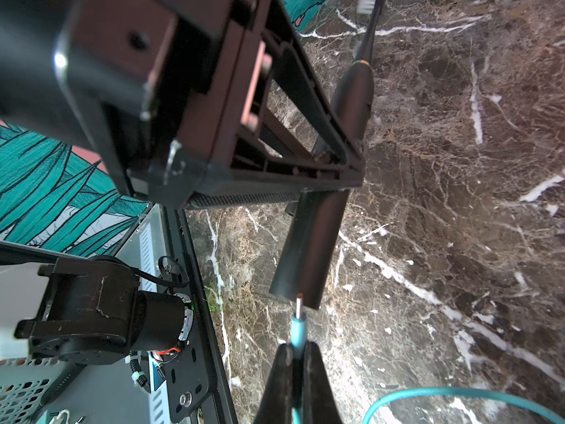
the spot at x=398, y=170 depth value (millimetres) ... 223
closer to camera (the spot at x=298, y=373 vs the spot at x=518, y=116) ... spot at x=298, y=373
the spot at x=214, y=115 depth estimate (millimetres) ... 67
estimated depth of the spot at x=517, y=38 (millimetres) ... 201
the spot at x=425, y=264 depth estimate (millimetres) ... 181
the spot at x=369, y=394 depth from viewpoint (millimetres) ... 172
